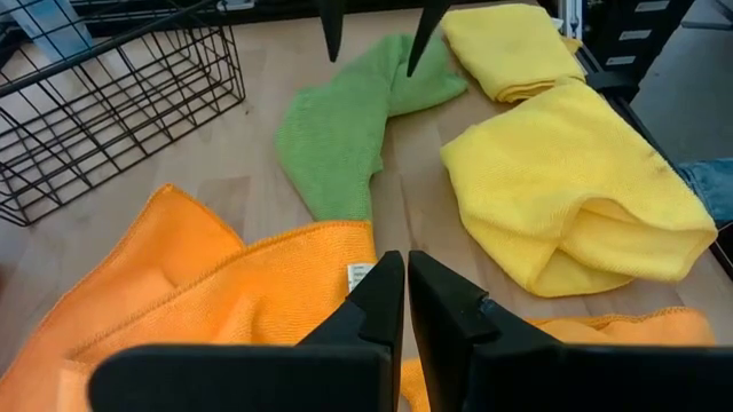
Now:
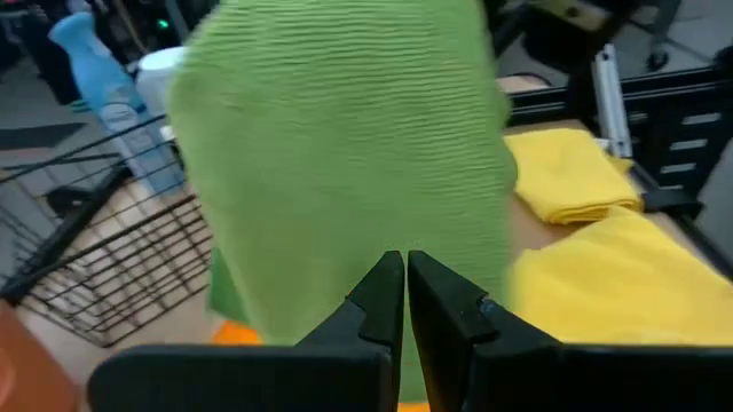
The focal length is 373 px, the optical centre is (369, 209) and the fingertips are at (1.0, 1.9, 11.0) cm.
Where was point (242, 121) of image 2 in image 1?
out of view
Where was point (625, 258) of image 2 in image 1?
[564, 125]
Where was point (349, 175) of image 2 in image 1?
out of view
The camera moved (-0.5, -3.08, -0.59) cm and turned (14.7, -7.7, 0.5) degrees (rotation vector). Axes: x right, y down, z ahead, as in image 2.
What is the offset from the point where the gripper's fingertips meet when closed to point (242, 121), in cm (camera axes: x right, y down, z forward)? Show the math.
In image 1: out of view, so can't triangulate
Depth ≈ 11.7 cm
Right of the camera = (x - centre x) × depth / focal length = (242 - 369) × 11.7 / 373 = -4.0 cm
Down from the camera = (y - centre y) × depth / focal length = (121 - 209) × 11.7 / 373 = -2.8 cm
Offset = (right, down, depth) - fingertips = (-4.0, -2.8, 11.7) - (1.0, 1.9, 11.0) = (-5.0, -4.7, 0.7) cm
Between the fingers? no
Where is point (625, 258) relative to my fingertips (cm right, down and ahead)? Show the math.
In image 1: (564, 125)
Lens distortion: small
With the camera's turn undone = (564, 125) rotated by (-14.7, 7.7, -0.5) degrees = (627, 217)
Disparity in y = 217 - 258 = -41 px
Pixels from centre = 217 - 209 = 8 px
Depth = (focal length × move down - pixels from centre × move ahead) / disparity = (373 × (-3.08) - 8 × (-0.59)) / (-41) = (-1148.84 - (-4.72)) / (-41) = -1144.12 / (-41) = 27.9 cm
Right of the camera ≈ 19.4 cm
Down from the camera ≈ 3.7 cm
Offset = (right, down, depth) - fingertips = (19.4, 3.7, 27.9) - (1.0, 1.9, 11.0) = (18.4, 1.8, 16.9) cm
Between the fingers? no
